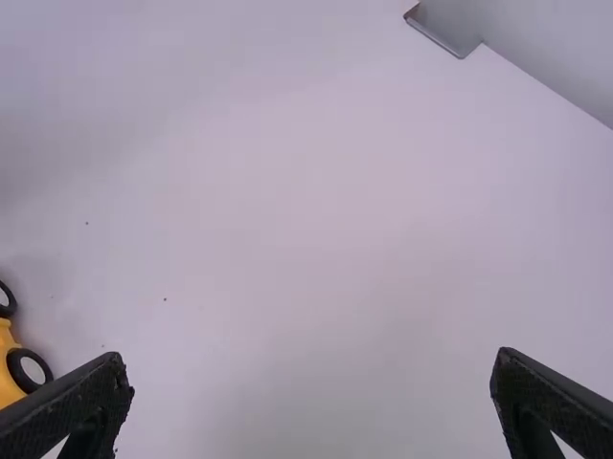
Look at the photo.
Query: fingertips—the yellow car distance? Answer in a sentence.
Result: That's about 16.2cm.
